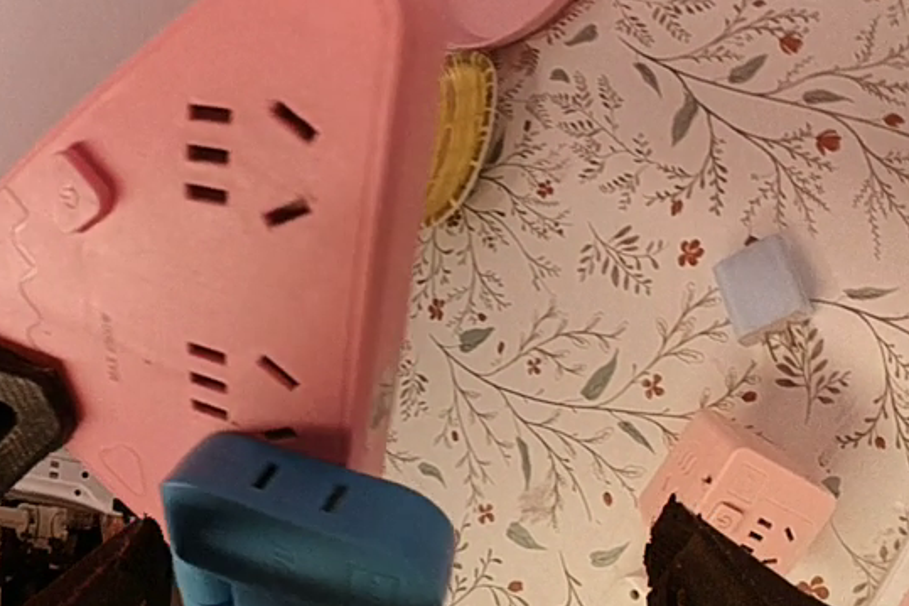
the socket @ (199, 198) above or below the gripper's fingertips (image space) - above
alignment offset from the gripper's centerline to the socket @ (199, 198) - left by 3.3 centimeters, then up by 5.9 centimeters
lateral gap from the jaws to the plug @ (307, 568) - left by 1.7 centimeters
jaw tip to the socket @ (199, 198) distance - 7.1 centimeters
